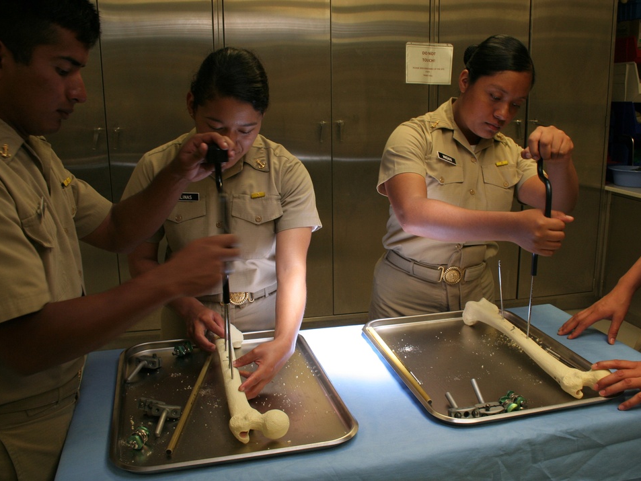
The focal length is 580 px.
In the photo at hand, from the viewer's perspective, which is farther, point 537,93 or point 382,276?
point 537,93

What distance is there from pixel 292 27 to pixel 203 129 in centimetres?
205

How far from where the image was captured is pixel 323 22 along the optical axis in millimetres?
3438

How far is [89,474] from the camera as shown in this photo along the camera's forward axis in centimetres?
106

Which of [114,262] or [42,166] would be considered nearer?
[42,166]

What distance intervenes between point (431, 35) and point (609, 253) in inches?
80.6

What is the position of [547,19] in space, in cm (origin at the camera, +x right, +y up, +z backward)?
(150, 146, -380)

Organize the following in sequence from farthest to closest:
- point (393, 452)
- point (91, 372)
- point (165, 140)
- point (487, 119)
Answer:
point (165, 140) → point (487, 119) → point (91, 372) → point (393, 452)

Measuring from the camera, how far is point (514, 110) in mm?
1809

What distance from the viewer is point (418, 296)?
6.37 feet

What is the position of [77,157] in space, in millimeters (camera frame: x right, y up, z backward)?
(-1384, 474, -3274)

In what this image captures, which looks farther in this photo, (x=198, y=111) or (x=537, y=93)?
(x=537, y=93)

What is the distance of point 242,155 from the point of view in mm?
1709

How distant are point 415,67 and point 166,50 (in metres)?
1.47

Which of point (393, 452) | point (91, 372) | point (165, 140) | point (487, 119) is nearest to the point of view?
point (393, 452)

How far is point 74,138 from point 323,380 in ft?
8.19

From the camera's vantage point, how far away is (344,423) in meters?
1.21

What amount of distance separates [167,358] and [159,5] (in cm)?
240

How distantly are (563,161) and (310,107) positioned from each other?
204 cm

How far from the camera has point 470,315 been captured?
5.56 feet

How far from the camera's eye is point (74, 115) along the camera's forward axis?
3.21 m

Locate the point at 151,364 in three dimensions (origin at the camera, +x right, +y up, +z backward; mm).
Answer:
(-422, -309, -1439)

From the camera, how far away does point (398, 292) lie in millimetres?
1979
